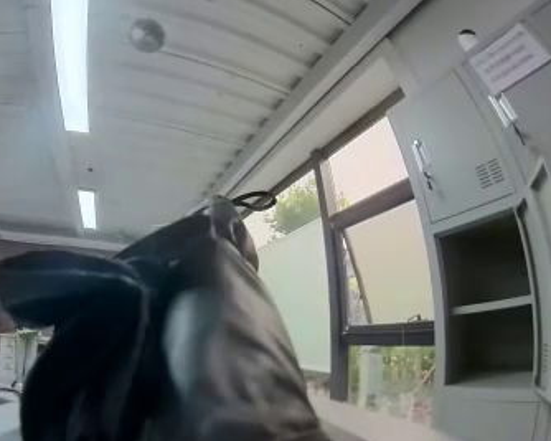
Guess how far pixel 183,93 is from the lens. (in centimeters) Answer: I'd say 192.7cm.
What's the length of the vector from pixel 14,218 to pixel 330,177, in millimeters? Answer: roughly 4814mm
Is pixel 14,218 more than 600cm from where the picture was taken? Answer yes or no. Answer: no
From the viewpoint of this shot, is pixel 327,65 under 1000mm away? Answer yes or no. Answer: no
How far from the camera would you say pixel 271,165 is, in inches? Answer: Around 97.8in.
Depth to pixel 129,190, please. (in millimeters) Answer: Maybe 2986mm.
